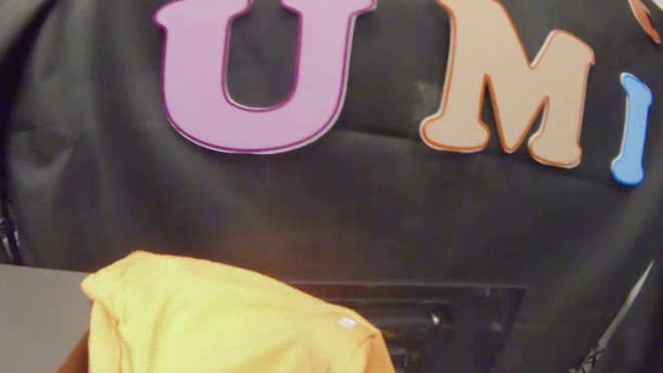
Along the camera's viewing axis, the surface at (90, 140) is 41.9 cm out.
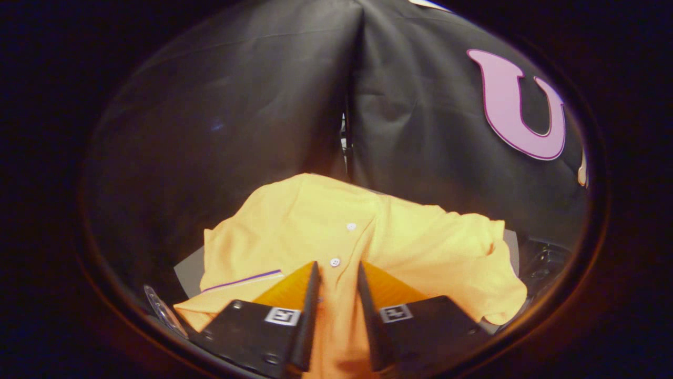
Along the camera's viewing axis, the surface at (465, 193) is 36.6 cm out.
